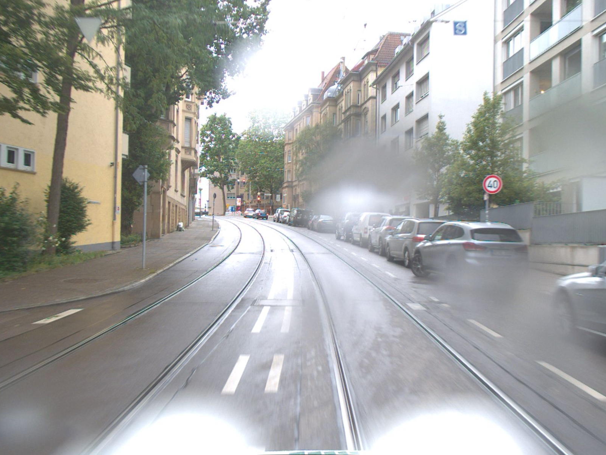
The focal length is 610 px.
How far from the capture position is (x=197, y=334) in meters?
8.37

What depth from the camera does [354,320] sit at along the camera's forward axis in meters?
9.68

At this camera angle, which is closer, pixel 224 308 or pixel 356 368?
pixel 356 368

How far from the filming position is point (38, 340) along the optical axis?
800cm

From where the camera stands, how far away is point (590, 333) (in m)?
8.49

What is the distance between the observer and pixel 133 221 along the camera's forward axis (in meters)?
33.5

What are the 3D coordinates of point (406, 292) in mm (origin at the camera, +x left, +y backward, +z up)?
(-2268, -13424, -1362)

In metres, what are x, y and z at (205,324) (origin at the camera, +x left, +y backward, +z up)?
(1.46, -9.13, -1.38)

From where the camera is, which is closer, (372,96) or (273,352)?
(273,352)

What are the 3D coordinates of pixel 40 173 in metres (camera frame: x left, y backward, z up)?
(9.21, -21.52, 1.81)

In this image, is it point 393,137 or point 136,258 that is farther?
point 393,137

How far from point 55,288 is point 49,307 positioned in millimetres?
2083

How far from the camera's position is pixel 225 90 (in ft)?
118

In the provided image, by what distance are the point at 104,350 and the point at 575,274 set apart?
6.35 m

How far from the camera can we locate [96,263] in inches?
760

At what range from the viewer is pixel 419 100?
4632 cm

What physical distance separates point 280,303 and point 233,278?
16.7 feet

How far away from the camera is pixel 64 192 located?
20842 millimetres

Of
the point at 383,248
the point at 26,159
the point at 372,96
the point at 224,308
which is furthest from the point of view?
the point at 372,96

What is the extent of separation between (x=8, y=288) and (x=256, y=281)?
5533 mm

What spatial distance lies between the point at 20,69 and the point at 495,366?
41.6 feet

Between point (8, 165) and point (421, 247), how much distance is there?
13.6 metres

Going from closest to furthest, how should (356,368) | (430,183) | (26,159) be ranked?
(356,368) → (26,159) → (430,183)
